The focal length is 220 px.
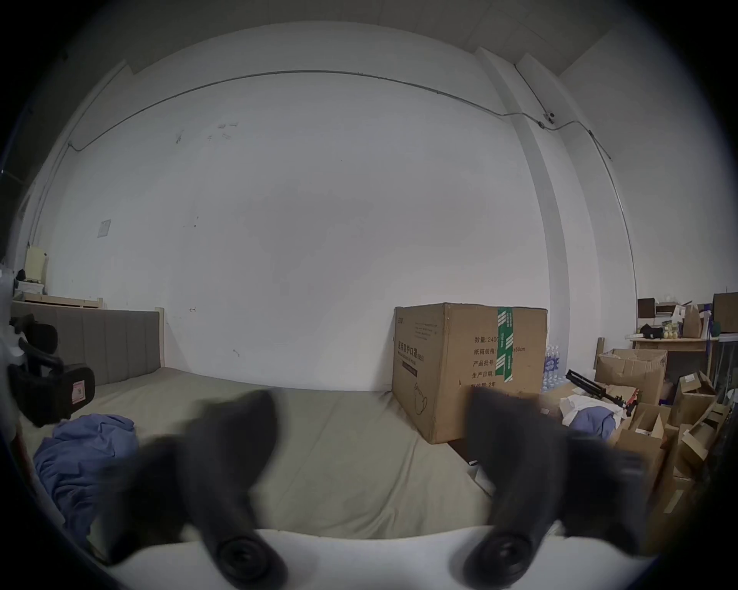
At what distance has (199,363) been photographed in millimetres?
1047

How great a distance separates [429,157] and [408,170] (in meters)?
0.246

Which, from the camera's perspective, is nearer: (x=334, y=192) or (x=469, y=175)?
(x=334, y=192)

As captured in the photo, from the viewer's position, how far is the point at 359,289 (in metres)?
1.242

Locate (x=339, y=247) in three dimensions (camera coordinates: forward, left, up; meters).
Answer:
(1.242, 0.167, 0.276)

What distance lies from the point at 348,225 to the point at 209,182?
3.517 ft

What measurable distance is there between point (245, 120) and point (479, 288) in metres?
2.233

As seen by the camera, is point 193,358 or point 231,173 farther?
point 231,173

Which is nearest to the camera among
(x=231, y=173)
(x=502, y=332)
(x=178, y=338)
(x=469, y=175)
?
(x=502, y=332)

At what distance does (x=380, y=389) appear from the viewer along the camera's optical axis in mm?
1212

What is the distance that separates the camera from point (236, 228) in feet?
3.793

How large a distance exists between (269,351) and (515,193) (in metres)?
2.257

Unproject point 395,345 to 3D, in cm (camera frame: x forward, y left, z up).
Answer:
(121.7, -15.3, -28.7)

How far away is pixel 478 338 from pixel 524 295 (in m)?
1.165

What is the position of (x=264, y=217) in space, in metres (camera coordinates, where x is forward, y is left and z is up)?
(1.187, 0.638, 0.474)

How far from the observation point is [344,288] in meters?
1.231

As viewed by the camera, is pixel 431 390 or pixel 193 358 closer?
pixel 431 390

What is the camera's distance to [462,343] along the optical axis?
26.14 inches

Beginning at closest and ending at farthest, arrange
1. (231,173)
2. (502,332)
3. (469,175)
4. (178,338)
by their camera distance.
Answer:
1. (502,332)
2. (178,338)
3. (231,173)
4. (469,175)

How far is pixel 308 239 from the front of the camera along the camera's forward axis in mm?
1218

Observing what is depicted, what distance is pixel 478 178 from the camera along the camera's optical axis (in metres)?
1.445

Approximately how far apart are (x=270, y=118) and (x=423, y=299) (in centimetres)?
180.8

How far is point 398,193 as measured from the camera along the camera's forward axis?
1318 mm
